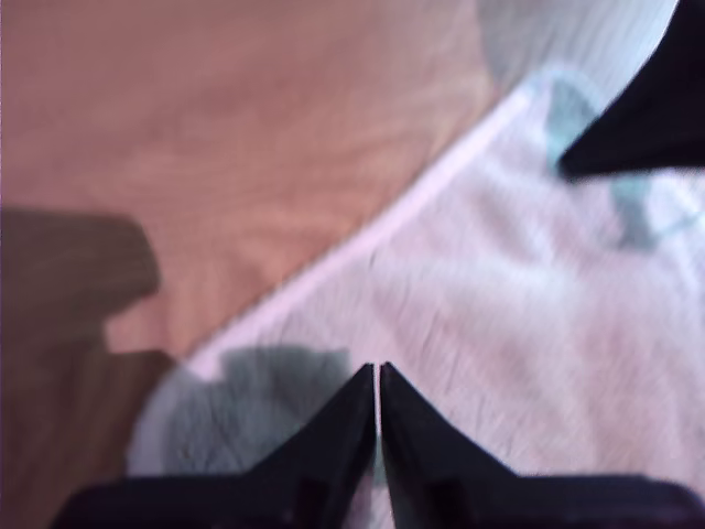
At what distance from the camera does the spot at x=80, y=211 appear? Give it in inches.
Depth: 5.9 in.
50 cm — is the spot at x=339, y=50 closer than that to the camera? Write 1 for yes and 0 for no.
1
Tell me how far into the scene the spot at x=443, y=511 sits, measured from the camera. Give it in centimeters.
Around 6.4 cm.
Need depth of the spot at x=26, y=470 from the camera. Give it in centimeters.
The depth is 12.5 cm.
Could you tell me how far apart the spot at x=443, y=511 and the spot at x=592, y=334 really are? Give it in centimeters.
That's roughly 17.5 cm.
